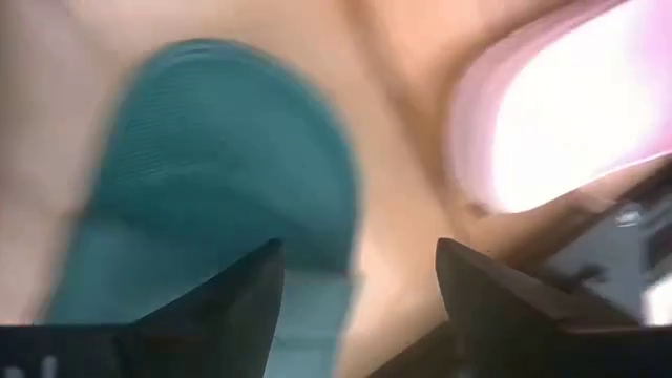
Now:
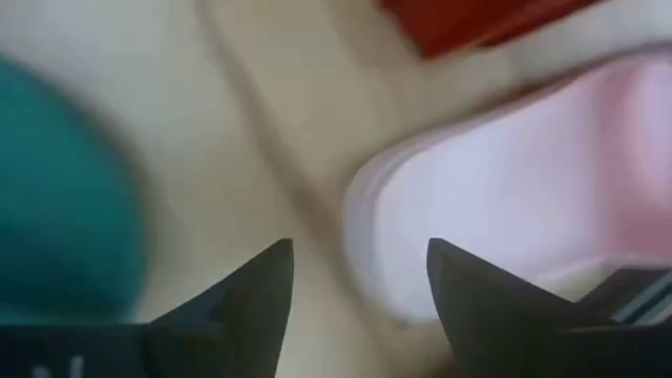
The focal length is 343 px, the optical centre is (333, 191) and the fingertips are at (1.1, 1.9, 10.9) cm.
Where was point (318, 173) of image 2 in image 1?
[415, 73]
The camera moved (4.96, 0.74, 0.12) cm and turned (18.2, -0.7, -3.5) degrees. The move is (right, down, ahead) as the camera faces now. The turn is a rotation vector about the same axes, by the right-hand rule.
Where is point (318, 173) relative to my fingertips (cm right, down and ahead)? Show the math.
Same point in image 1: (415, 73)
Lens distortion: small
Corrected for the turn = (415, 73) rotated by (-18.2, 0.7, 3.5) degrees = (419, 191)
Parallax in x = 419 - 318 = 101 px
Pixels from centre = 419 - 333 = 86 px
Depth = (focal length × move right - pixels from centre × move ahead) / parallax = (343 × 4.96 - 86 × 0.12) / 101 = (1701.28 - 10.32) / 101 = 1690.96 / 101 = 16.7 cm
Right of the camera = (x - centre x) × depth / focal length = (318 - 333) × 16.7 / 343 = -0.7 cm
Down from the camera = (y - centre y) × depth / focal length = (173 - 191) × 16.7 / 343 = -0.9 cm
Offset = (right, down, depth) - fingertips = (-0.7, -0.9, 16.7) - (1.1, 1.9, 10.9) = (-1.8, -2.8, 5.8) cm
Between the fingers? no
